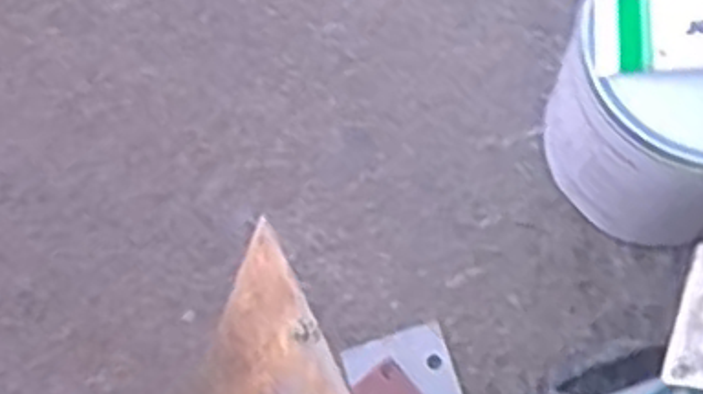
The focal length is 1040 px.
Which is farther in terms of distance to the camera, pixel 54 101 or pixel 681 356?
pixel 54 101

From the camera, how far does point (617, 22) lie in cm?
58.4

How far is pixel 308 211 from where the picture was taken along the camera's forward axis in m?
0.747

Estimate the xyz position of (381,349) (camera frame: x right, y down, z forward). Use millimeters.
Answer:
(21, 101, 702)

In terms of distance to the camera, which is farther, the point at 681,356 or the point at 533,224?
the point at 533,224

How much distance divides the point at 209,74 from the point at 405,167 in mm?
165

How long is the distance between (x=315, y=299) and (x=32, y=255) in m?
0.200

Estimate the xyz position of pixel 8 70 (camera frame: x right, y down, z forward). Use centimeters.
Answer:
(-25.4, -9.5, 79.1)

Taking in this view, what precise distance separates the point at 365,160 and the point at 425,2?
5.45 inches

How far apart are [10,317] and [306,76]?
0.873 feet

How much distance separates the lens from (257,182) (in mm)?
757

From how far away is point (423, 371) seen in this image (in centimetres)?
69.3

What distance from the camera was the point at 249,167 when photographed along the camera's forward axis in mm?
762

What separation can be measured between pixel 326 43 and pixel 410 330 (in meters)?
0.232

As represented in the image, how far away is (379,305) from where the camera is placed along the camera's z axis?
713 mm

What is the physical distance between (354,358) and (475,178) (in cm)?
15.2

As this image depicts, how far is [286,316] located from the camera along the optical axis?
327 millimetres

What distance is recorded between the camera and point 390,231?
0.737 meters

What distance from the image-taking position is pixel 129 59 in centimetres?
79.3

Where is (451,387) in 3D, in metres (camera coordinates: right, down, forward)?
(0.066, 0.125, 0.689)
